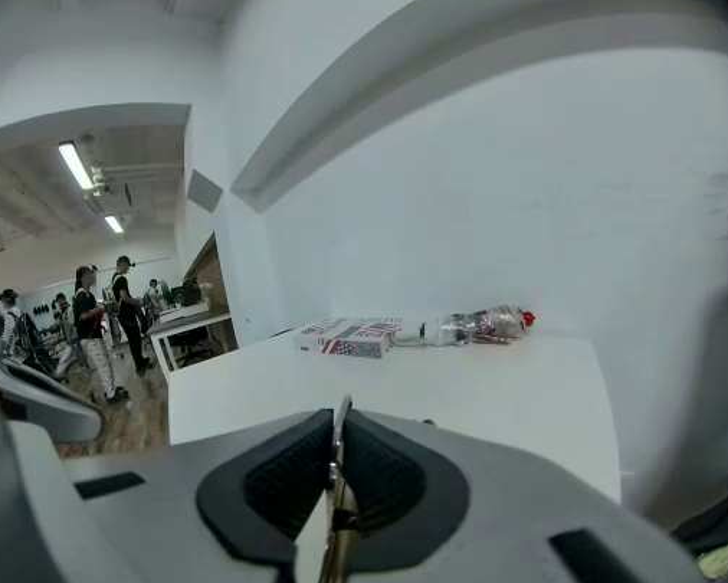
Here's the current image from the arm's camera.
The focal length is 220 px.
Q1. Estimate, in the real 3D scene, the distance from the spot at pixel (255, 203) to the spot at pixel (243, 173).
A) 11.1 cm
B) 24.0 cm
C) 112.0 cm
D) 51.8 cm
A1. B)

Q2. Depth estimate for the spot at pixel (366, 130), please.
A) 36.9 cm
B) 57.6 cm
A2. B)

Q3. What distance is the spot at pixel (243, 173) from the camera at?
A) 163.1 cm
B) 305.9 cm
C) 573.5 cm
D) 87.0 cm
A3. D)

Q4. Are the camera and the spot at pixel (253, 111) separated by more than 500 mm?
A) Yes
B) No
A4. A)

